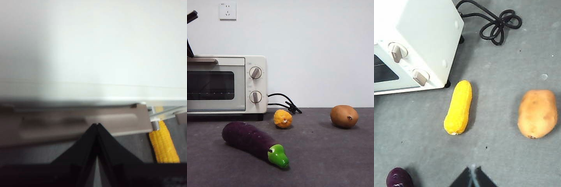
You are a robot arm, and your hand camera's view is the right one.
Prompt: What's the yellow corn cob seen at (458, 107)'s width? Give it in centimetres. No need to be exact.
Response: 4 cm.

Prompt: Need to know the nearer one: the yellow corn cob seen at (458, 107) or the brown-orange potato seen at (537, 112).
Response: The brown-orange potato.

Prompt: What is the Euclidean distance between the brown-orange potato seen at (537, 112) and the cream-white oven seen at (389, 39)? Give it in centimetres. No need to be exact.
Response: 29 cm.

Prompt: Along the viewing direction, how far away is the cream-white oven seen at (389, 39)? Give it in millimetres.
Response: 443 mm.

